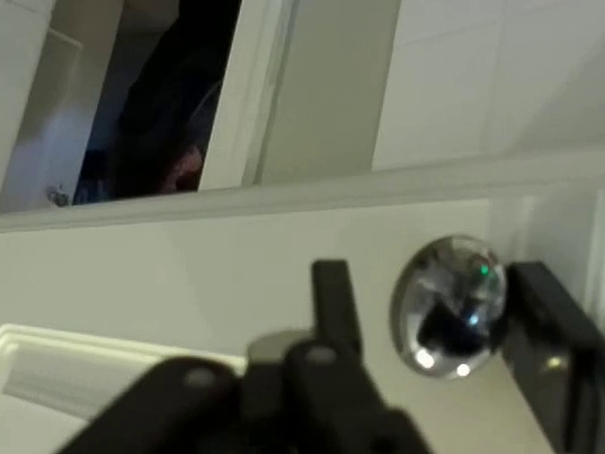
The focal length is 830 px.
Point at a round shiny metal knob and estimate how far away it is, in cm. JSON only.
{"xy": [447, 301], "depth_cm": 18.0}
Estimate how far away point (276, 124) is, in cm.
82.7
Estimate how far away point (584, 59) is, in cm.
58.3
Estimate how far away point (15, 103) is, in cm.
165.8
